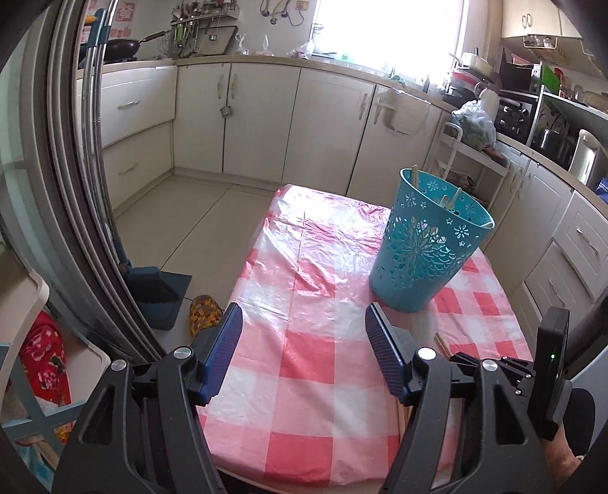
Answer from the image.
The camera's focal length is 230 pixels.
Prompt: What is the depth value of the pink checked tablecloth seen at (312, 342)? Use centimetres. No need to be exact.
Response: 23 cm

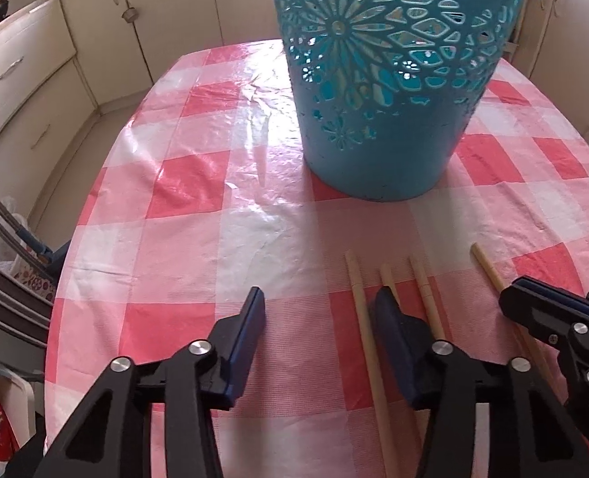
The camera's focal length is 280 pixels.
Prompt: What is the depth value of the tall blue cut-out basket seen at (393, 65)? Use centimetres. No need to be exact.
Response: 8 cm

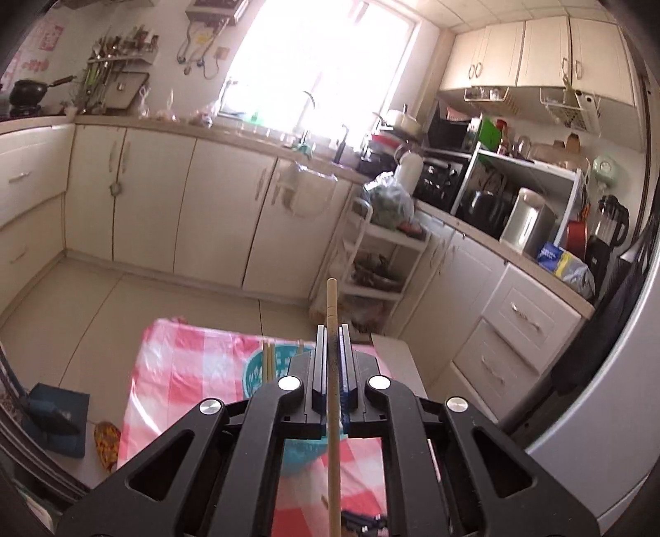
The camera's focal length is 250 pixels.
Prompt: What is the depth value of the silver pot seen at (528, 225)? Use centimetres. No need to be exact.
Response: 84 cm

